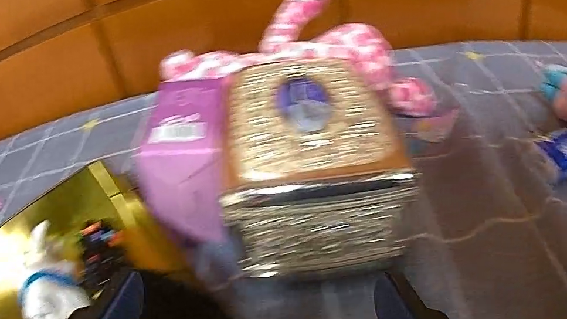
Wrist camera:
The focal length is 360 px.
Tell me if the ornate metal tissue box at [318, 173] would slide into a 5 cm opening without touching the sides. No.
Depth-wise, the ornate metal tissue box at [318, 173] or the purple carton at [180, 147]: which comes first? Should be the ornate metal tissue box.
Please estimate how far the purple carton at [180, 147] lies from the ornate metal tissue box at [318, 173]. 10.5 cm
